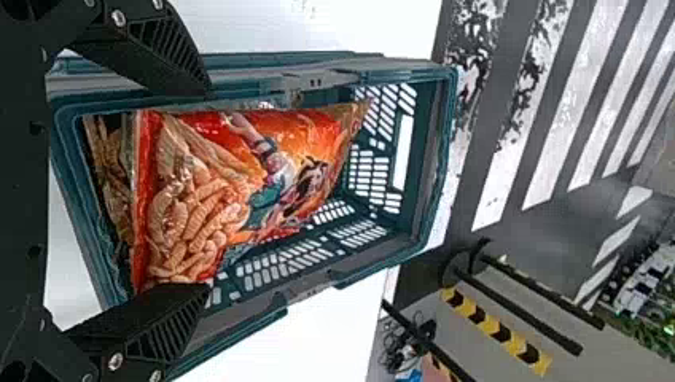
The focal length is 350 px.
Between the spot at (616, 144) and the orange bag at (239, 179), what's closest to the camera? The orange bag at (239, 179).
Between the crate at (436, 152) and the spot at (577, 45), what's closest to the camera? The crate at (436, 152).
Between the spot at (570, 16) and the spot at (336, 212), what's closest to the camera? The spot at (336, 212).
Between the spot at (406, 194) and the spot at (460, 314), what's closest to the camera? The spot at (406, 194).
